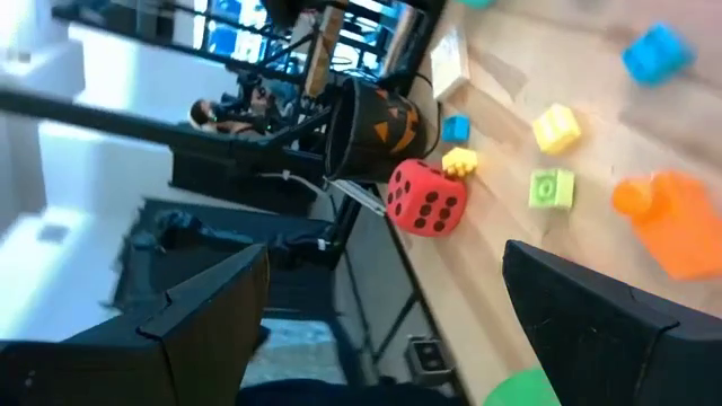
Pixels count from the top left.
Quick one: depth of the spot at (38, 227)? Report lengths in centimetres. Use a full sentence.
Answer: From the viewpoint of this photo, the spot at (38, 227) is 384.0 cm away.
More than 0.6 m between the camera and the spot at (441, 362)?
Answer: No.
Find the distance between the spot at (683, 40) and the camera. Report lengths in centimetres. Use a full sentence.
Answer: Seen from the camera, the spot at (683, 40) lies at a depth of 27.2 cm.
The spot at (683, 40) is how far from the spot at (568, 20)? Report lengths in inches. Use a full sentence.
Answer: The 3D distance between the spot at (568, 20) and the spot at (683, 40) comes to 4.9 in.
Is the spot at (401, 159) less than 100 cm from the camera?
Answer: Yes.
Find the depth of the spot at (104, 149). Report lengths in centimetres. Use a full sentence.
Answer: The spot at (104, 149) has a depth from the camera of 381.2 cm.
